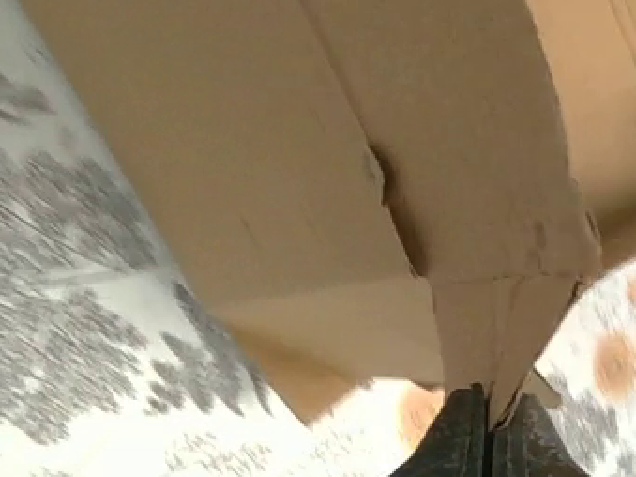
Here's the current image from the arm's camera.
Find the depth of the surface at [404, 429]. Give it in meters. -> That's 0.390m.
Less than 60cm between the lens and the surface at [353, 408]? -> Yes
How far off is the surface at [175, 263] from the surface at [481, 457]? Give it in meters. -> Around 0.258m.
